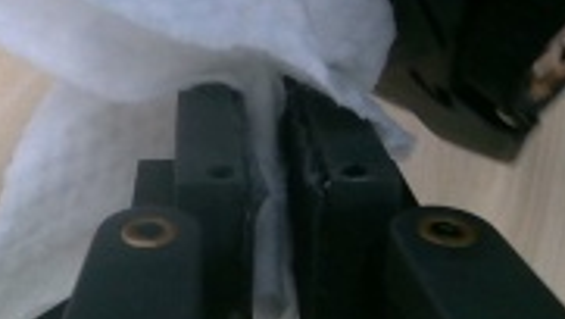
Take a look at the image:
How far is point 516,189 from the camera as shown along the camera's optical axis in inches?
8.40

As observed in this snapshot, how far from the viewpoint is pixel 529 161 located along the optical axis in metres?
0.223

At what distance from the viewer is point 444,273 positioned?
6.7 cm

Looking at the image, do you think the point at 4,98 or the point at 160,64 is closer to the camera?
the point at 160,64

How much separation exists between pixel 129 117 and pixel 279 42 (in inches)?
1.96

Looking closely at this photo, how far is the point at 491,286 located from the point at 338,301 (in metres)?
0.021

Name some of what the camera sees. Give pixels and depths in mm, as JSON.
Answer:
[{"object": "white wet wipe", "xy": [157, 4], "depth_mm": 90}]

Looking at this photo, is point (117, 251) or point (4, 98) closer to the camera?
point (117, 251)

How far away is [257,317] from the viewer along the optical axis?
8.9 cm

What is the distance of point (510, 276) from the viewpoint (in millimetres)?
67

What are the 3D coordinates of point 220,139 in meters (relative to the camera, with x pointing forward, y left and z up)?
(0.087, 0.008, 0.003)

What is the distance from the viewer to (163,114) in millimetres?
127

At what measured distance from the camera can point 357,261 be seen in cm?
8.0

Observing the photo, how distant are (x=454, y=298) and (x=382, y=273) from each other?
0.057 ft

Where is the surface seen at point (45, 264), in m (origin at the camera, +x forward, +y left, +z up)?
(0.118, 0.042, -0.018)

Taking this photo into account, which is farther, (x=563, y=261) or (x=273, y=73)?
(x=563, y=261)

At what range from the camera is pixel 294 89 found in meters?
0.096
